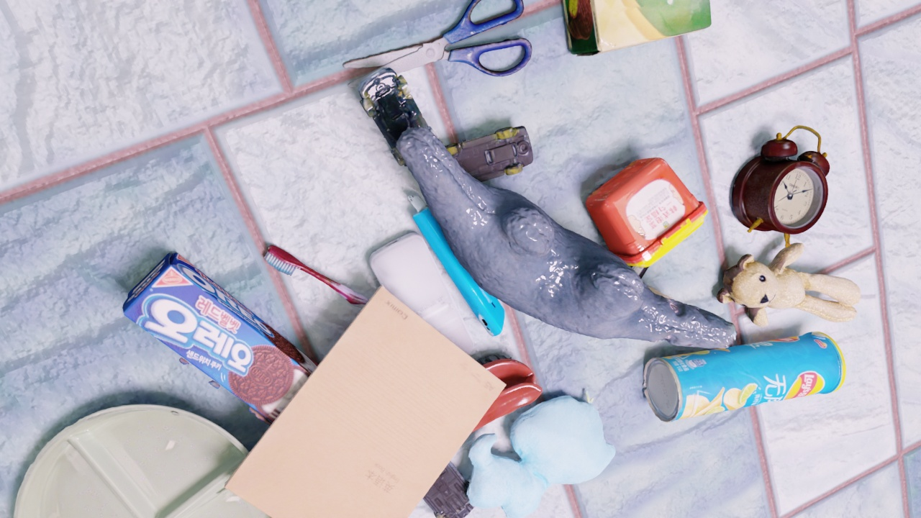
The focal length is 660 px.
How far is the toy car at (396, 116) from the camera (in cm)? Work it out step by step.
Endpoints: (357, 89), (404, 163)
Actual span ≈ 7.6 cm
Span in pixels = √((404 − 357)² + (163 − 89)²) = 88 px
Distance from the camera = focal length × actual span ÷ span in pixels = 660 × 7.6 ÷ 88 = 57.0 cm
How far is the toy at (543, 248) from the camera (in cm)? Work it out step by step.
Endpoints: (399, 137), (727, 347)
Actual span ≈ 34.9 cm
Span in pixels = √((727 − 399)² + (347 − 137)²) = 389 px
Distance from the camera = focal length × actual span ÷ span in pixels = 660 × 34.9 ÷ 389 = 59.2 cm
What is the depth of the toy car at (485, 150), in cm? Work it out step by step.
Endpoints: (453, 157), (528, 135)
Actual span ≈ 7.1 cm
Span in pixels = √((528 − 453)² + (157 − 135)²) = 78 px
Distance from the camera = focal length × actual span ÷ span in pixels = 660 × 7.1 ÷ 78 = 60.1 cm
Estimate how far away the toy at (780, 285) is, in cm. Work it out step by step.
Endpoints: (716, 296), (860, 289)
Actual span ≈ 15.7 cm
Span in pixels = √((860 − 716)² + (296 − 289)²) = 144 px
Distance from the camera = focal length × actual span ÷ span in pixels = 660 × 15.7 ÷ 144 = 72.0 cm
